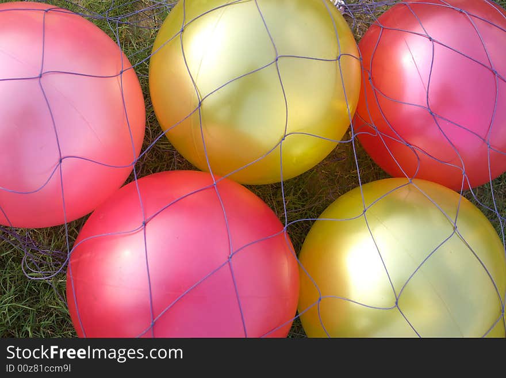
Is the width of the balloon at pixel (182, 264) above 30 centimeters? no
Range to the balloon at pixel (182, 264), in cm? 67.2 centimeters
